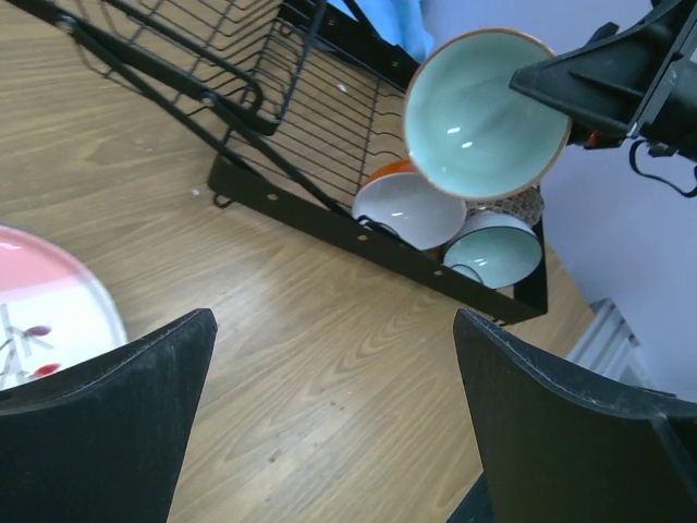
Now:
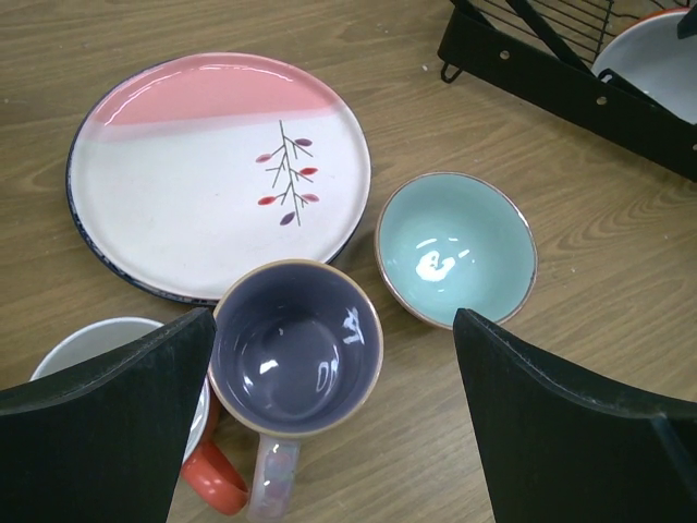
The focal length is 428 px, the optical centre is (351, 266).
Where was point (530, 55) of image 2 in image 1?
[296, 200]
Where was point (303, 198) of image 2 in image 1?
hidden
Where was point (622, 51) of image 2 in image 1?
[376, 191]
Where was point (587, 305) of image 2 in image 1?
[362, 424]
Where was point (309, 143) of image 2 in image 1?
[48, 330]
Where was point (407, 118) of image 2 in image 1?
[178, 255]
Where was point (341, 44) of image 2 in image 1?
[92, 168]
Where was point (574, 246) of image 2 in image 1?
[349, 368]
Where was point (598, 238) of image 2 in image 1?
[369, 354]
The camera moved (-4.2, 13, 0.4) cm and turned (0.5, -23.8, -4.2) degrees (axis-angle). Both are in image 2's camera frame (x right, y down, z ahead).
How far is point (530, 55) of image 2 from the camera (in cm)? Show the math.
Match in image 1: (296, 200)
Lens distortion: small
Without the rotation = (296, 200) rotated by (-0.5, 23.8, 4.2) degrees = (483, 204)
Disparity in y = 204 - 55 = 149 px
Pixels from centre = 204 - 266 = -62 px
Depth = (focal length * move down - pixels from centre * move ahead) / disparity = (428 * 13 - (-62) * 0.4) / 149 = (5564 - (-24.8)) / 149 = 5588.8 / 149 = 37.5 cm
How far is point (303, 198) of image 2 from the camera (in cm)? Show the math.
Match in image 1: hidden, so can't triangulate
Depth by eye: about 31.1 cm
